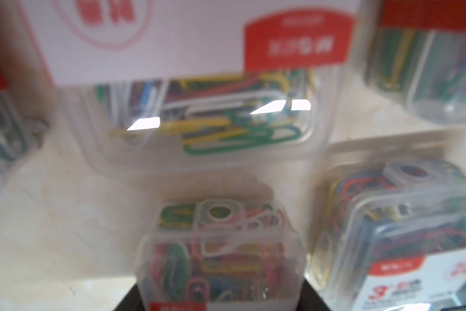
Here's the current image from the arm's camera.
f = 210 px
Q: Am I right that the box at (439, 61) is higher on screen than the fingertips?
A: Yes
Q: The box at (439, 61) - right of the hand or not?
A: Yes
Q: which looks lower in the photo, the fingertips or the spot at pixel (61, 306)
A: The spot at pixel (61, 306)
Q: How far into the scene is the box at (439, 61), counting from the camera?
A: 0.042 meters
